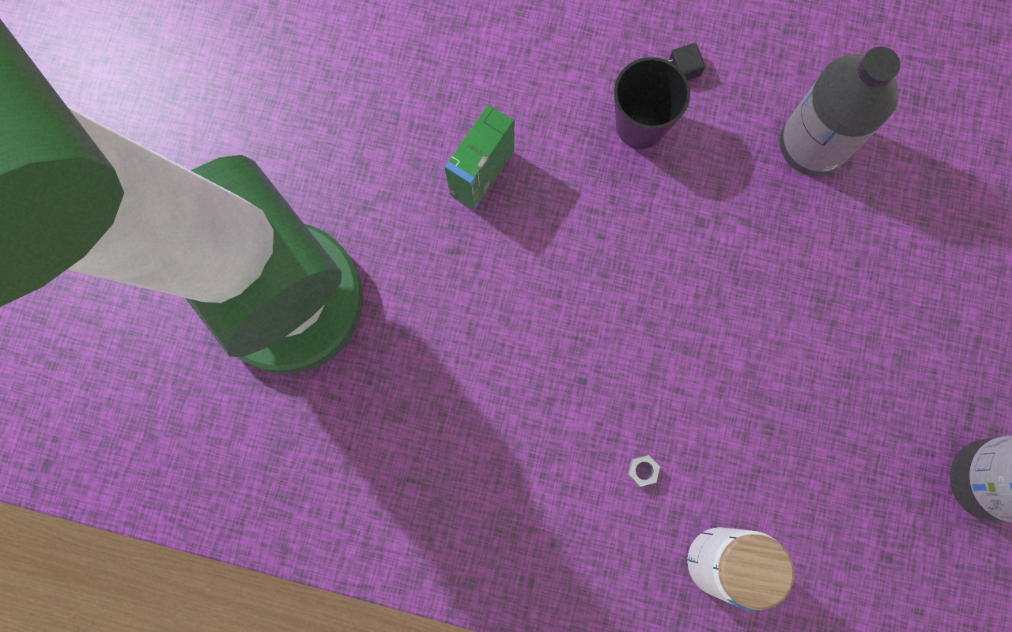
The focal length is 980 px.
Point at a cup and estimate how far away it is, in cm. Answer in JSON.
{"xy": [649, 100], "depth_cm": 97.1}
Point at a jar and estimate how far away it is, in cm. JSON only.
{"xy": [741, 567], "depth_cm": 76.3}
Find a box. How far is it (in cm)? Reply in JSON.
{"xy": [481, 156], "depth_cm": 88.7}
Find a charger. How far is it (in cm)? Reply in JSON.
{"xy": [689, 61], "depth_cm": 96.7}
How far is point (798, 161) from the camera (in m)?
0.95
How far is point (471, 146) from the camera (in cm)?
88.8
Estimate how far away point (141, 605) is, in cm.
176.2
